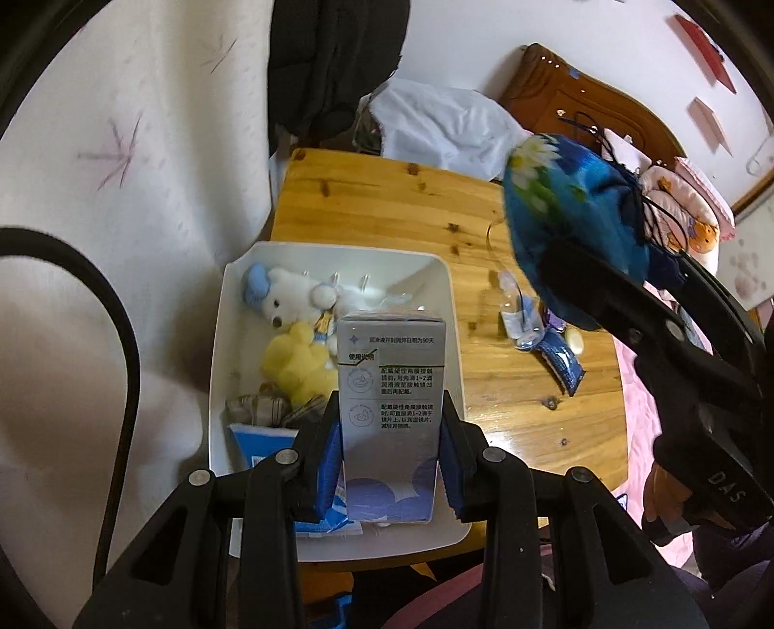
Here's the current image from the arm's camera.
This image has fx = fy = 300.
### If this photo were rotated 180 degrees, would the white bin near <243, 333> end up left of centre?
no

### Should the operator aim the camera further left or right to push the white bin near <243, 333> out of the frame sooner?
right

